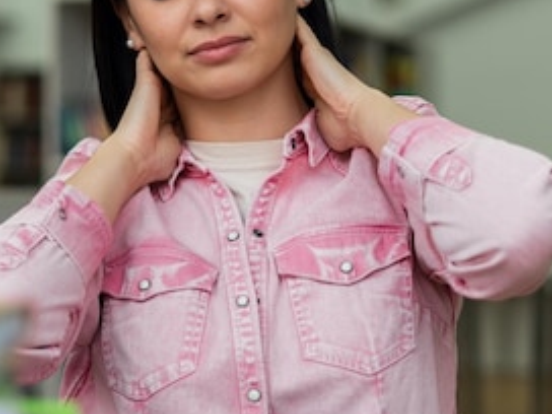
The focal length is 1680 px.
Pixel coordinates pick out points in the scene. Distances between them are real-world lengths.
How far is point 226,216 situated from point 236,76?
0.48ft

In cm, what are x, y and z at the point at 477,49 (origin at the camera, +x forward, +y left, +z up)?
(982, -117, 91)

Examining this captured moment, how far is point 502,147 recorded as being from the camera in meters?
1.65

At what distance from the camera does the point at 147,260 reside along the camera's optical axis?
172 cm

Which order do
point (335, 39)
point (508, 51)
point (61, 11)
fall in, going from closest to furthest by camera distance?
point (335, 39) → point (61, 11) → point (508, 51)

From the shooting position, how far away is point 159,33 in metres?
1.73

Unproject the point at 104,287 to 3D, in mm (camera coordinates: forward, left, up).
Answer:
(1734, 177, -83)

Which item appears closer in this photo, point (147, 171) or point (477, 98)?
point (147, 171)

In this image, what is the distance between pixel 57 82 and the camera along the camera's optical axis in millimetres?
6224

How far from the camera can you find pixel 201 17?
1703mm

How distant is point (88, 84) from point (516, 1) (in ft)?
12.9

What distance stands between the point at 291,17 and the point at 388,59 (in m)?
7.80

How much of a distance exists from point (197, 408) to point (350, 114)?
34cm

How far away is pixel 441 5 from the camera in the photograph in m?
9.78

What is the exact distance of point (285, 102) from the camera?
184 cm

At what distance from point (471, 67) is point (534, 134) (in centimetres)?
55

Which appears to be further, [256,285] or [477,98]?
[477,98]

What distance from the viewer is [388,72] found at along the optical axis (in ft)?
31.1

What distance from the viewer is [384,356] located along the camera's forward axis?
1677mm

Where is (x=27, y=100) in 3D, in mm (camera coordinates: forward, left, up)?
(9327, 1384, 593)

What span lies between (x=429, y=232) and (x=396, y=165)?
7 centimetres

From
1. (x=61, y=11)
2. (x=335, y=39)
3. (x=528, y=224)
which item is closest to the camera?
(x=528, y=224)

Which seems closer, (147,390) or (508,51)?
(147,390)
